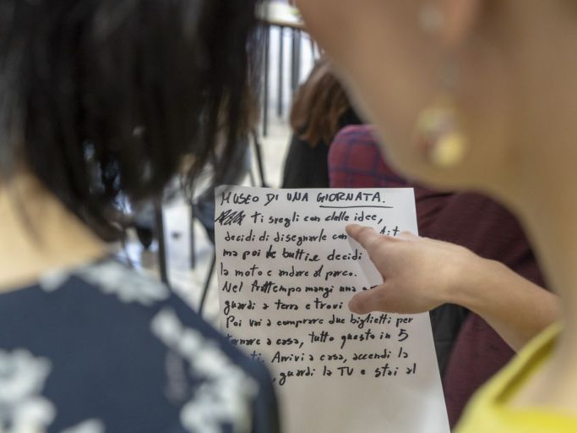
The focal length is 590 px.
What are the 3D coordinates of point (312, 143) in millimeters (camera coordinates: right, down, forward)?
(55, -165, 1321)

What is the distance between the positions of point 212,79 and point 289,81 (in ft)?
12.1

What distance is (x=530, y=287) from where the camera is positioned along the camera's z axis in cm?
59

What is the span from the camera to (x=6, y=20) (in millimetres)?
302

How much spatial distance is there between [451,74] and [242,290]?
45 centimetres

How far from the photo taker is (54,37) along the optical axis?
31 cm

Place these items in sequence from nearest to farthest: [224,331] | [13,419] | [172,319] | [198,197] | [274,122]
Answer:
1. [13,419]
2. [172,319]
3. [198,197]
4. [224,331]
5. [274,122]

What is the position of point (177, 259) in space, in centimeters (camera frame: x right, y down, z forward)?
(-45, 17, 237)

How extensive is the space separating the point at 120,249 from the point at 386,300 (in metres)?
0.29

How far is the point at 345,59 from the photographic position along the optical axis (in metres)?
0.29

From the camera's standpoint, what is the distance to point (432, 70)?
10.1 inches

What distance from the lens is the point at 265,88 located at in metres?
0.50

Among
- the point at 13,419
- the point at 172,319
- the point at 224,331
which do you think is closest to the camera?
the point at 13,419

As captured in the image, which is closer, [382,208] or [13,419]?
[13,419]

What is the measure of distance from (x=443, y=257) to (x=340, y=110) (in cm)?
69

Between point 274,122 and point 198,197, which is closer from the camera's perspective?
point 198,197

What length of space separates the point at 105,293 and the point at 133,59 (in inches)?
5.3

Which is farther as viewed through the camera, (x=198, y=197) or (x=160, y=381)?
(x=198, y=197)

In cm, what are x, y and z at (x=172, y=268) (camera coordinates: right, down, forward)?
(-45, 20, 229)

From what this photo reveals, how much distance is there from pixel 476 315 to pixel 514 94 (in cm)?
59

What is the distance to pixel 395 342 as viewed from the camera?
2.26 ft

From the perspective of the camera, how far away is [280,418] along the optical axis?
0.38 m

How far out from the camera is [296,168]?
137 centimetres
